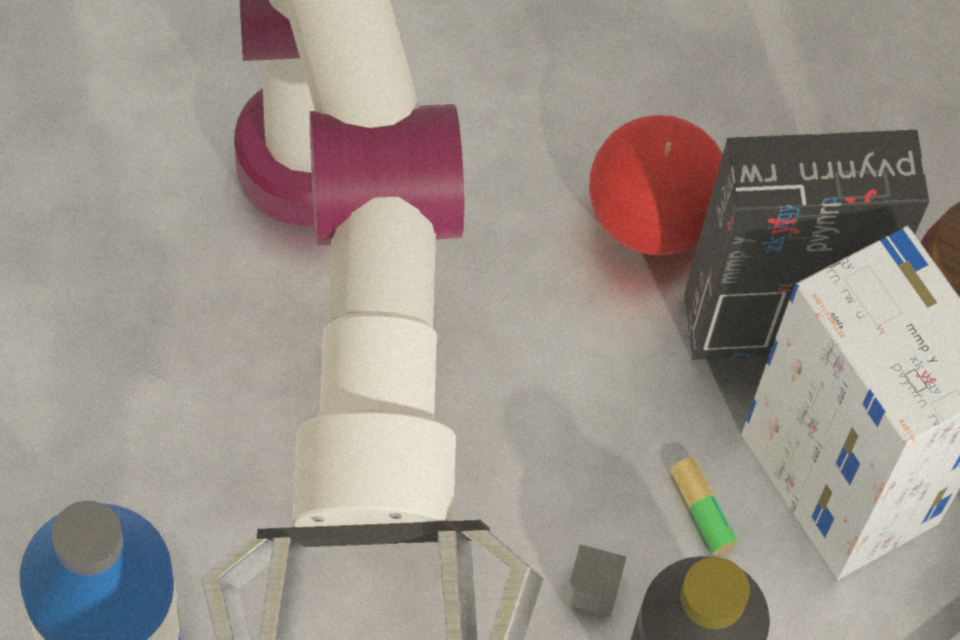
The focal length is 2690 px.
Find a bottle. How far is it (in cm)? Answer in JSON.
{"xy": [703, 603], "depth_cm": 121.5}
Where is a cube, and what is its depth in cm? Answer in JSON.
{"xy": [595, 580], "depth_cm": 133.0}
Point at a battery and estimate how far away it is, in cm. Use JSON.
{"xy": [704, 506], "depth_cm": 136.1}
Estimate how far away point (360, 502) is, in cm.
110.4
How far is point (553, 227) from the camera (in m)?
1.44
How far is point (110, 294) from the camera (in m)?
1.41
